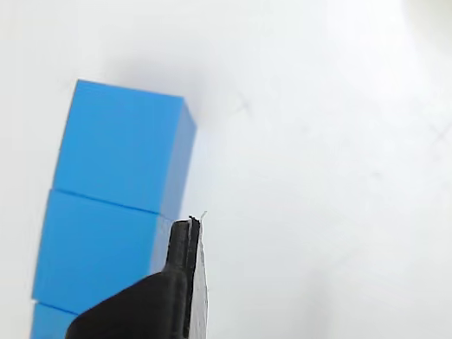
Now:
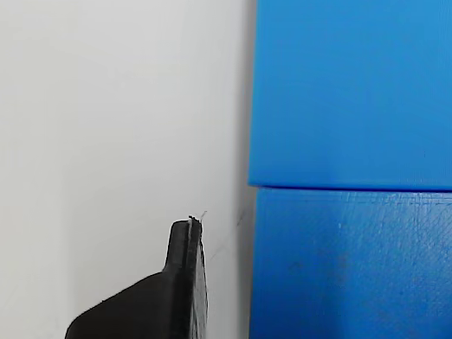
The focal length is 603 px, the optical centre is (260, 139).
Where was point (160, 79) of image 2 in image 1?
[27, 229]
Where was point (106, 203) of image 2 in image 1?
out of view
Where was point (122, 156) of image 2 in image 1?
[3, 265]
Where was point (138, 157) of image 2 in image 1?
[10, 268]
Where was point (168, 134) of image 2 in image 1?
[27, 259]
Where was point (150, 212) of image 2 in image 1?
[13, 297]
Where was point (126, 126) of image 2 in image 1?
[7, 250]
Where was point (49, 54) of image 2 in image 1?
out of view
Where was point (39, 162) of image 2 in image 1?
out of view
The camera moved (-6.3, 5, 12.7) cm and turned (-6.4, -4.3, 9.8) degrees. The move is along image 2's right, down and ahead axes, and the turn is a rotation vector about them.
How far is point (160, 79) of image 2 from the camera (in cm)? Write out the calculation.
Same point in image 1: (27, 229)
Lens distortion: too large to triangulate
Estimated depth ≈ 16.9 cm
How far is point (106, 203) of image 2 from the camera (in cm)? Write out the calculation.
Same point in image 1: out of view, so can't triangulate
Estimated depth ≈ 16.7 cm
